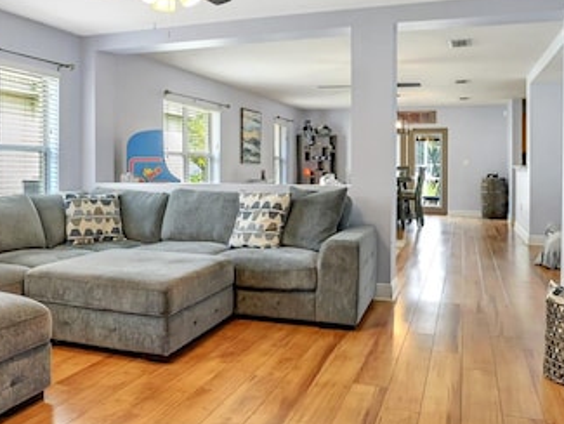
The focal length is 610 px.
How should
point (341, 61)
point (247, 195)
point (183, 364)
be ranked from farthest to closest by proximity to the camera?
point (341, 61) → point (247, 195) → point (183, 364)

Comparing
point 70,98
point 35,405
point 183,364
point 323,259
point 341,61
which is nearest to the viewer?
point 35,405

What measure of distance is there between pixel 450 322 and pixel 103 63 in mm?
3886

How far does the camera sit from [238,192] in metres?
4.97

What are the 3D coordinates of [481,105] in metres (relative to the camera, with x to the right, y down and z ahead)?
(3.80, -2.07, 12.57)

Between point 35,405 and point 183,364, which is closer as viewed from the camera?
point 35,405

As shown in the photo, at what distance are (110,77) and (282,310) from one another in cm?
322

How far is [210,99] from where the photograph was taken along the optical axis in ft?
28.8

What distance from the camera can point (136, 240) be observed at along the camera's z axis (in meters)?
4.96

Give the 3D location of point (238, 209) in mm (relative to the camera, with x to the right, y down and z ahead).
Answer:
(-352, -21, 4823)

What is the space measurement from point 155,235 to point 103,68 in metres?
1.94

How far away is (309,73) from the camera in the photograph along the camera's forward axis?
27.8 ft

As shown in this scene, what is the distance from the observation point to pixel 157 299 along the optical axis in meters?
3.17

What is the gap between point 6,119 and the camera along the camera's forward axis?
4817mm

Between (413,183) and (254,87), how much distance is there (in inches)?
139

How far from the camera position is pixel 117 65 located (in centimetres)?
625

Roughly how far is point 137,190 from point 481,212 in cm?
878

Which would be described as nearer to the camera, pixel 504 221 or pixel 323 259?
pixel 323 259

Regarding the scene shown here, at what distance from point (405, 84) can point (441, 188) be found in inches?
176

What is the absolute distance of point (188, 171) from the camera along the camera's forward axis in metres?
8.34

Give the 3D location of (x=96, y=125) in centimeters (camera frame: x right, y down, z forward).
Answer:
(-179, -83, 573)

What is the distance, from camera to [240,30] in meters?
5.25

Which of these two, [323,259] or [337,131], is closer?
[323,259]
